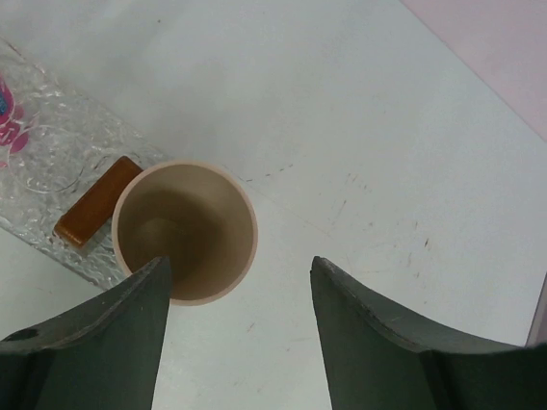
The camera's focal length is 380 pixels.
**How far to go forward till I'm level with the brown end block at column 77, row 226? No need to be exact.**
roughly 5cm

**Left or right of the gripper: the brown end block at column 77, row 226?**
left

